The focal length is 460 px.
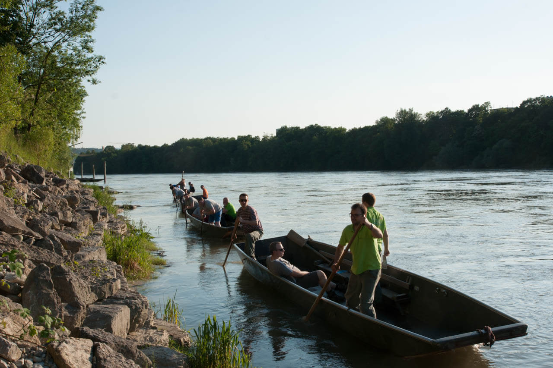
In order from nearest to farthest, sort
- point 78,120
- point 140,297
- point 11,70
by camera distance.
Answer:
1. point 140,297
2. point 11,70
3. point 78,120

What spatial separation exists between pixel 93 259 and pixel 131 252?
287 centimetres

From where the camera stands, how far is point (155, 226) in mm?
20266

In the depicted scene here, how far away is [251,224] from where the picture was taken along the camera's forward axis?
418 inches

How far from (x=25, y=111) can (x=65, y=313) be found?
763 inches

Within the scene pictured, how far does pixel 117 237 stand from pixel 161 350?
666 cm

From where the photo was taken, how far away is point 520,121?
6712 cm

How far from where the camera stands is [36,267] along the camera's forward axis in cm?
469

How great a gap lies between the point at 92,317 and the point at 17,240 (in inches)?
66.2

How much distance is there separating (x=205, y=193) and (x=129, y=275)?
9410 mm

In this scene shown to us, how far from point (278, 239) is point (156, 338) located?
5.98 metres

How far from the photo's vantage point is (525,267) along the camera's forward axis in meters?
10.8

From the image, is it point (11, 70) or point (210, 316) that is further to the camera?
point (11, 70)

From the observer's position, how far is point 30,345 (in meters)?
3.72

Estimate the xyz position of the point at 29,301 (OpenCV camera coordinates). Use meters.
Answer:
(-2.39, 1.14, 4.42)

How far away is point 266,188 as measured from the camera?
43625 mm

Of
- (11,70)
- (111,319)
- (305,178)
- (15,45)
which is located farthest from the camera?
(305,178)

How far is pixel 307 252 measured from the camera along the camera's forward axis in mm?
10477

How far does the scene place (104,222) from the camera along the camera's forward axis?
1280cm

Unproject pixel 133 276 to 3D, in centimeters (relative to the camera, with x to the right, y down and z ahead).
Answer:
(-307, 199, 981)

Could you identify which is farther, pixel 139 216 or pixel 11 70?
pixel 139 216

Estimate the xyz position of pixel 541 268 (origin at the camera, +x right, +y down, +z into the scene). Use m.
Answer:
(6.19, 1.97, 10.66)
